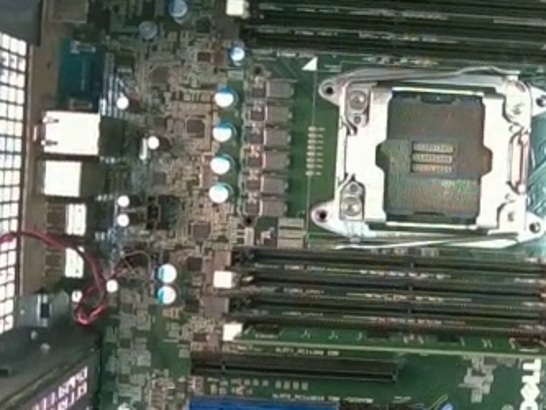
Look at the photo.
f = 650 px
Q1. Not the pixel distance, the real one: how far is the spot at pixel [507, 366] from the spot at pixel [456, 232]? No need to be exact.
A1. The distance is about 7 cm.

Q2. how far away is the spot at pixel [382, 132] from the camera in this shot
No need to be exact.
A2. 28 cm or so.

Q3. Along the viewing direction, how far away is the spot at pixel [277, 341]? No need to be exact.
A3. Roughly 29 cm from the viewpoint.

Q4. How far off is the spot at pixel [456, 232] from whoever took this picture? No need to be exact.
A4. Roughly 28 cm from the viewpoint.

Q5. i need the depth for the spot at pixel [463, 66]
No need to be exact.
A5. Close to 28 cm.

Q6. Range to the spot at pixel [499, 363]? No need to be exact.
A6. Depth: 28 cm.

